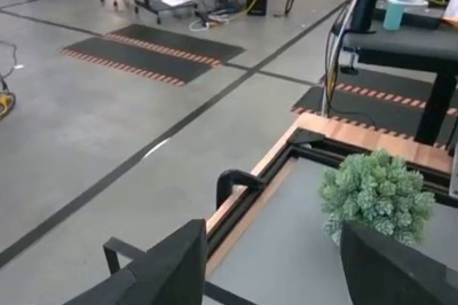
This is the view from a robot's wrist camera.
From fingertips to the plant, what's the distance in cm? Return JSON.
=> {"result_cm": 36.5}
